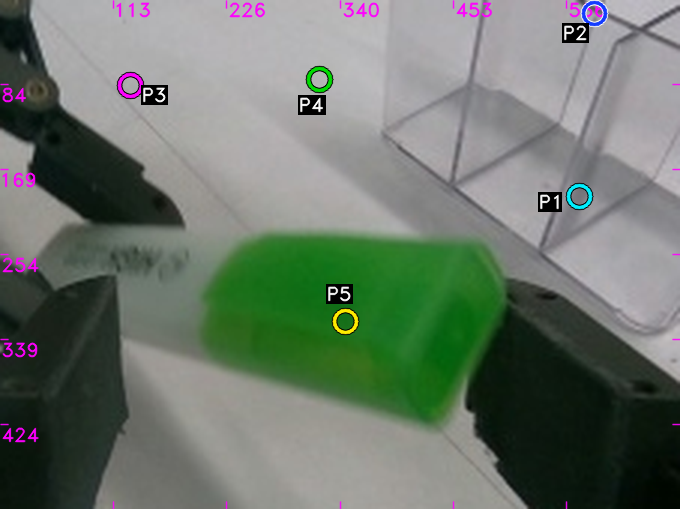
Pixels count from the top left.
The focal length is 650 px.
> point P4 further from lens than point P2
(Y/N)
Y
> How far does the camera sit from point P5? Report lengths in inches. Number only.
3.7
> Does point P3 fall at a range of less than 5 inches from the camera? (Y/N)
N
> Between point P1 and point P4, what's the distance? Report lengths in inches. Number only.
5.5
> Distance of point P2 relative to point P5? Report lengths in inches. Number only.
4.6
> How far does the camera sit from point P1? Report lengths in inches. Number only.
8.1
